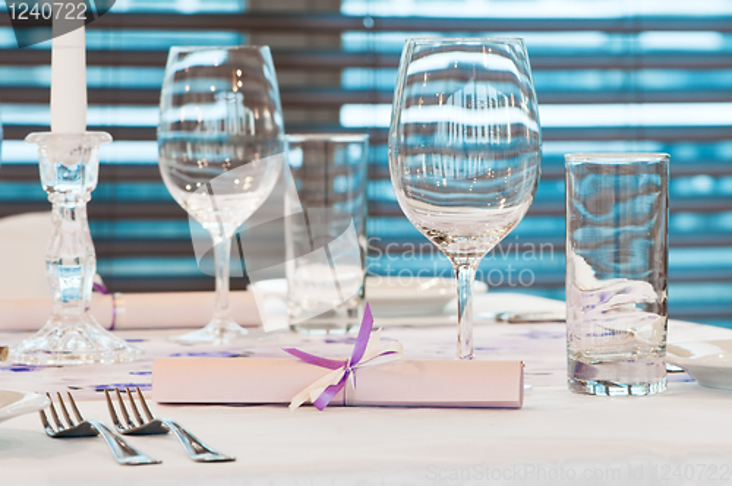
The longest visible dimension of the glass candlestick holder is 16.7 cm.
Looking through the camera, the silverware at <160, 428> is about 77.9 cm away.
Looking at the tall wine glass at <466, 150> and the glass candlestick holder, the camera sits closer to the tall wine glass.
The true width of the tall wine glass at <466, 150> is 9.1 cm.
The ribbon bow at <346, 368> appears at a camera distance of 85.5 cm.
At full length, the tall wine glass at <466, 150> measures close to 19.4 cm.
